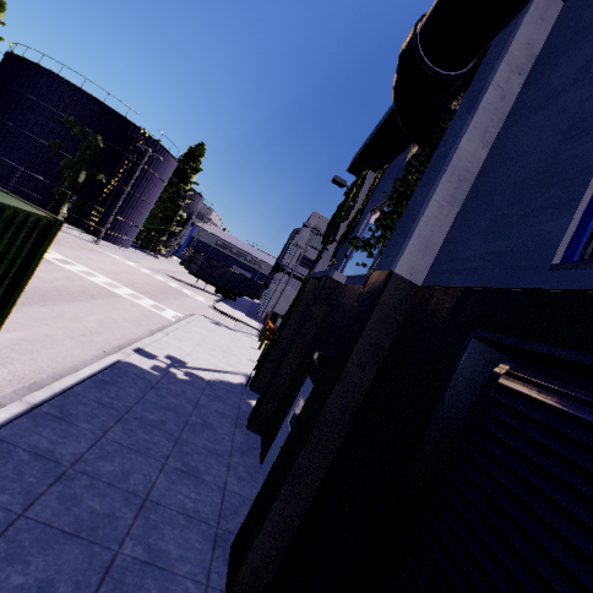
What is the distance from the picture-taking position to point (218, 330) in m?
25.0

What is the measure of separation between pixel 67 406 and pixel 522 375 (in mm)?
8233

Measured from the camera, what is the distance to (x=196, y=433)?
976 centimetres

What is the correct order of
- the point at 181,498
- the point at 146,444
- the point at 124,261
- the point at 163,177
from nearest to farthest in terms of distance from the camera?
the point at 181,498
the point at 146,444
the point at 124,261
the point at 163,177

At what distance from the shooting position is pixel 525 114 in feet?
16.4

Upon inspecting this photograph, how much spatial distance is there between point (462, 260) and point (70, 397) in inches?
319

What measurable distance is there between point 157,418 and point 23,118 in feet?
134

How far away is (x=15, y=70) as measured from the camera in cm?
3882

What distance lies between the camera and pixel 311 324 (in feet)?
37.8

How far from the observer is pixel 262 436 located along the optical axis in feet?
36.6

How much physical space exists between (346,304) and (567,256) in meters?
6.58

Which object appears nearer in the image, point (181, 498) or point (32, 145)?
point (181, 498)

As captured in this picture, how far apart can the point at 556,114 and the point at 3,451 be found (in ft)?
28.4

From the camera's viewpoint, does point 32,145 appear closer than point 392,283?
No

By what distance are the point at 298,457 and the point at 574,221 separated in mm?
4410

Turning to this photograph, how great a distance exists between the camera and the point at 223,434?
10.4 meters

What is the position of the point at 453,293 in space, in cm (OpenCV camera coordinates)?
(188, -4, 448)

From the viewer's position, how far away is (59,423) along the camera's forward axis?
7.54 metres

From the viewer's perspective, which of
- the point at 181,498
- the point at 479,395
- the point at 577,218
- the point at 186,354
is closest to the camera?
the point at 577,218

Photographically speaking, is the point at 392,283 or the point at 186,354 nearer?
the point at 392,283

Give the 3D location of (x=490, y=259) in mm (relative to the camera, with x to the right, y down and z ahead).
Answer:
(2111, -408, 4044)

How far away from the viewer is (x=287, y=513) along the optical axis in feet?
18.2

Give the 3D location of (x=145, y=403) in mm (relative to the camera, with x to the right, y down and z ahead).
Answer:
(-3599, 2576, 9982)
